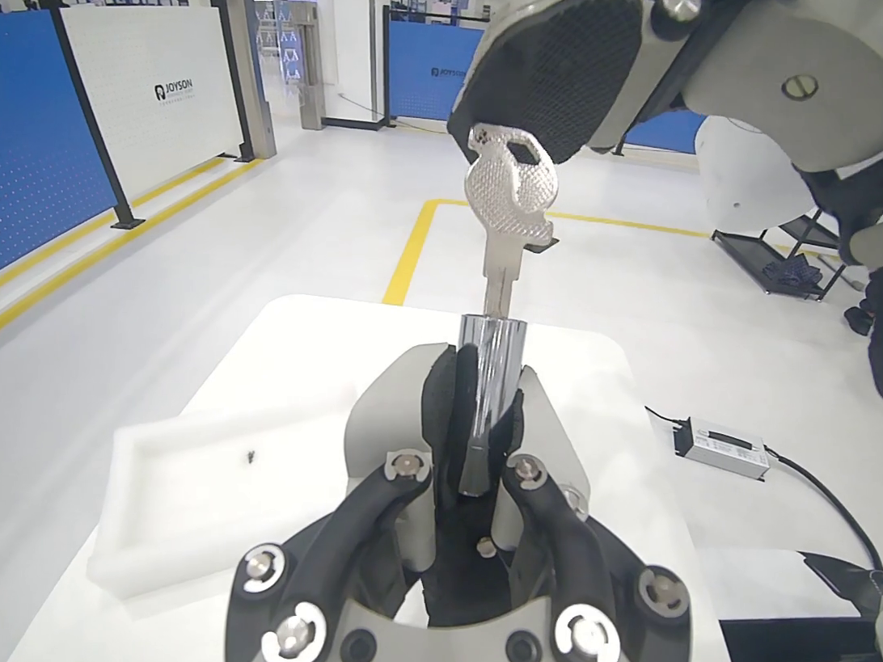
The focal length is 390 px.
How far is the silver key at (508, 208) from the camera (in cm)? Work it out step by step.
Physical span ≈ 4.8 cm
Edges: (500, 316), (515, 130)
Span in pixels = sqrt((515 - 500)^2 + (316 - 130)^2) = 187 px
Depth = focal length * physical span / span in pixels = 390 * 4.8 / 187 = 10.0 cm
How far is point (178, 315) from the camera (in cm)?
163.7
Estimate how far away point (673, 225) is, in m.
2.912
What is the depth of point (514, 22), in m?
0.074
